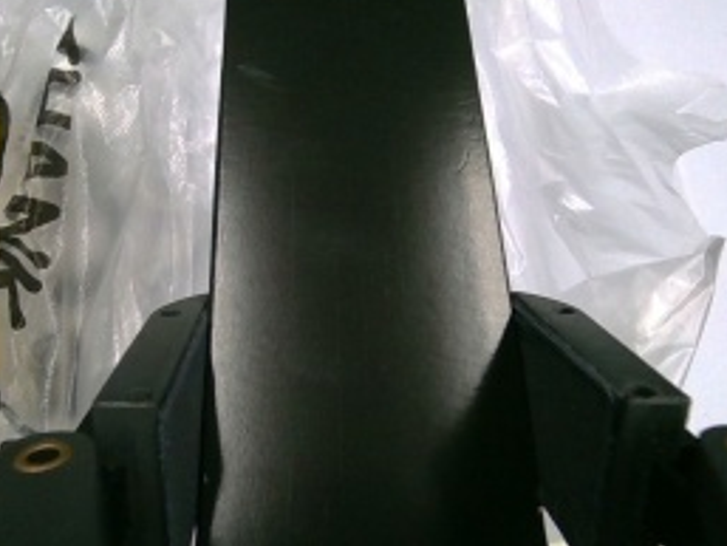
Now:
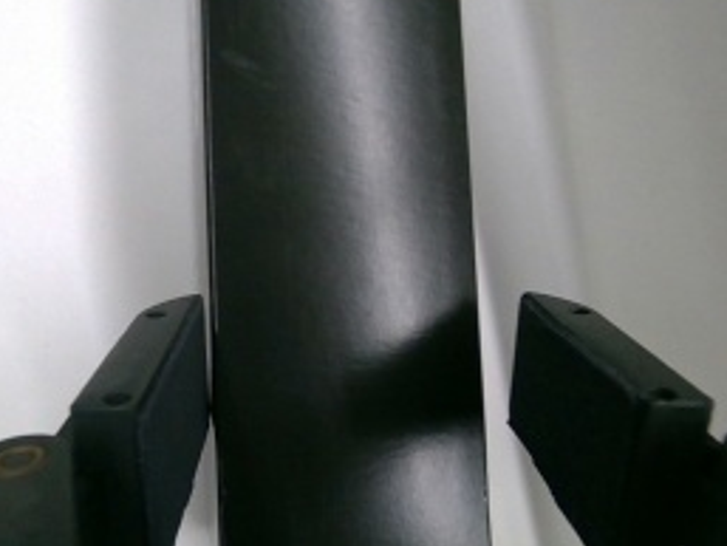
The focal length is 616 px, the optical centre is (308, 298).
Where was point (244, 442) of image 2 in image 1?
moved
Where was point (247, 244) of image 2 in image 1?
moved
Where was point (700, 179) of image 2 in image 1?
out of view
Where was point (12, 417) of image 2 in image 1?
out of view
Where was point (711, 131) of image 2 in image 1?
out of view
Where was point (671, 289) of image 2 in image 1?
out of view
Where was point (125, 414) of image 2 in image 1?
on the gripper
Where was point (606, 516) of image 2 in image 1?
on the gripper
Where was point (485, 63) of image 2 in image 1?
out of view
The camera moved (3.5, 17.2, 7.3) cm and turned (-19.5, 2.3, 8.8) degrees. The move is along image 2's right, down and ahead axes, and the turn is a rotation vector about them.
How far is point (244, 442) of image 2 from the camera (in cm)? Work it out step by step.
In image 1: it moved, so can't triangulate
Depth by eye ≈ 8.2 cm
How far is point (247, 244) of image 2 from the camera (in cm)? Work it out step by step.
In image 1: it moved, so can't triangulate
Depth by eye ≈ 8.6 cm
